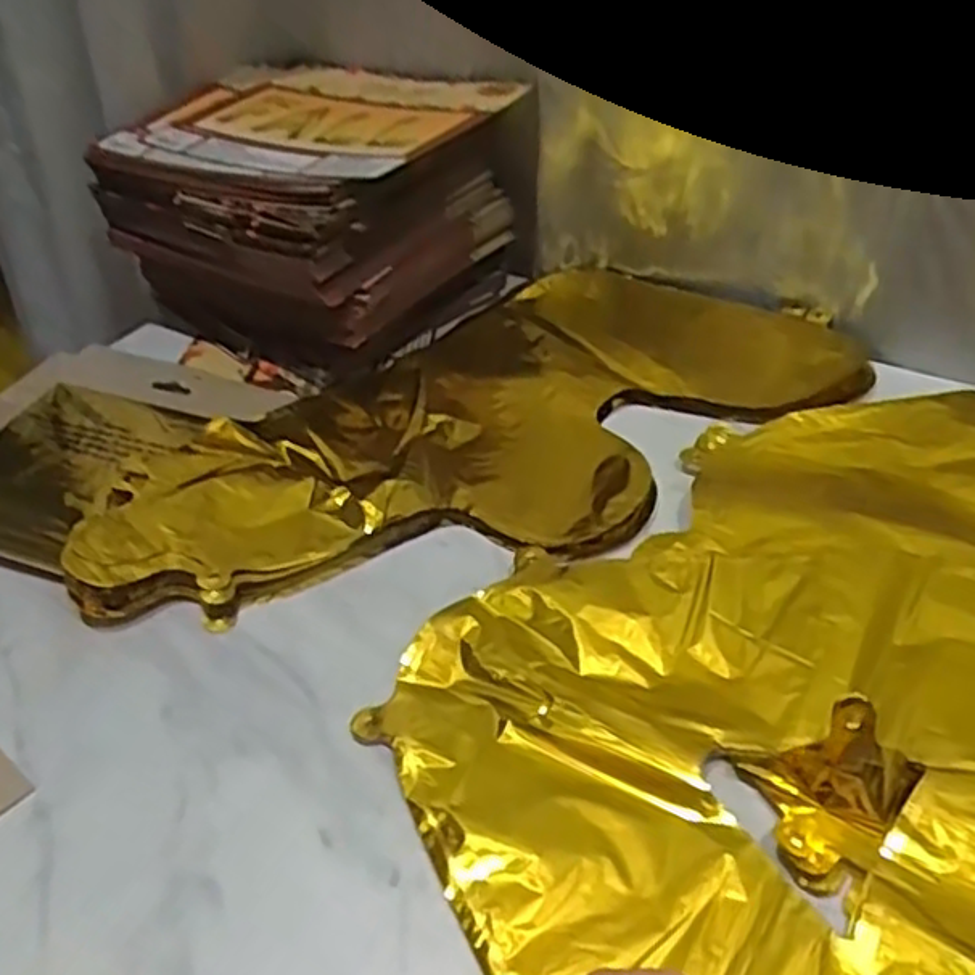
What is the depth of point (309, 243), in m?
0.55
